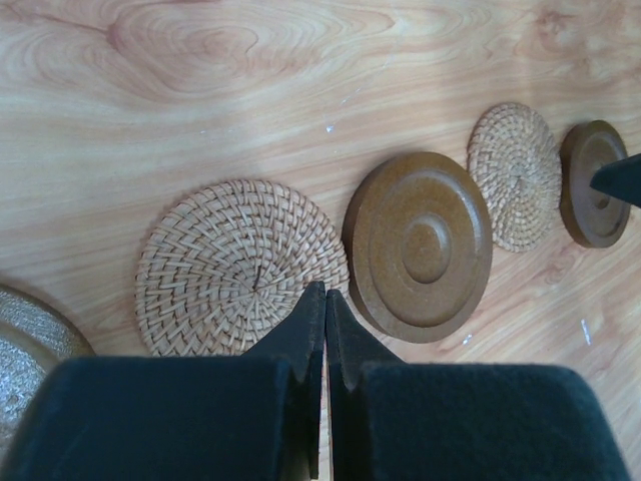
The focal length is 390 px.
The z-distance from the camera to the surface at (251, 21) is 18.0 centimeters.
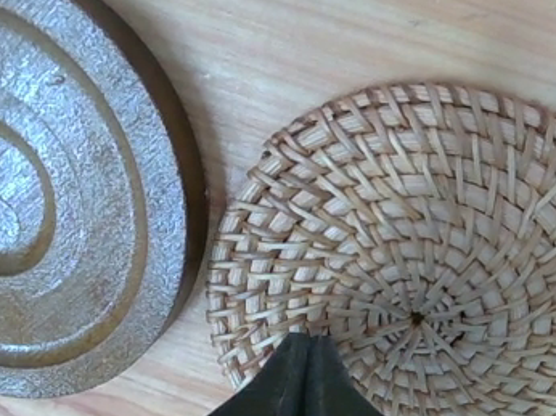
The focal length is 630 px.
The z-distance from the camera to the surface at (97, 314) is 15.7 centimeters.
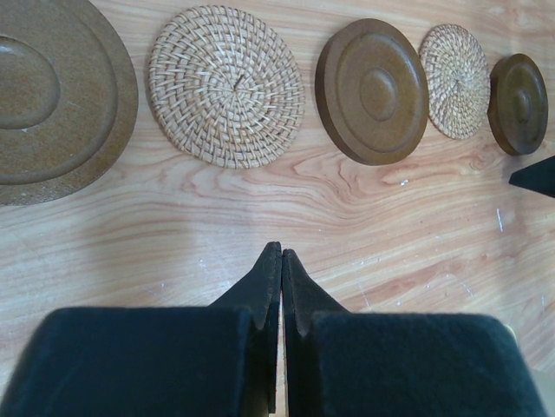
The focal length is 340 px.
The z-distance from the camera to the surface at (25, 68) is 15.3 centimeters.
